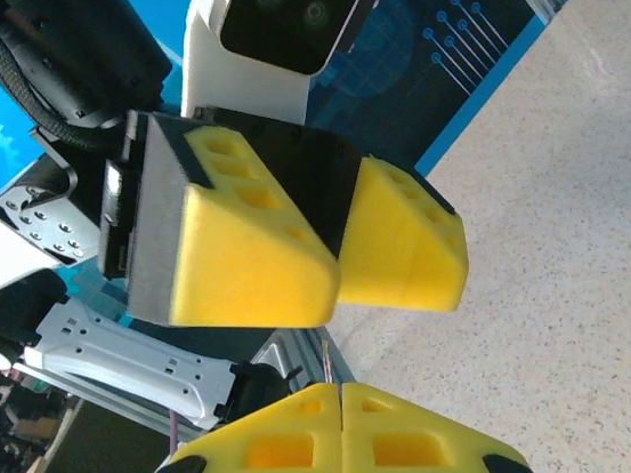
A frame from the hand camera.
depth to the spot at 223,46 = 14.7 cm
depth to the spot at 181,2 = 66.3 cm
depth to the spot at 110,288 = 72.2 cm
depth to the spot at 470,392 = 42.2 cm
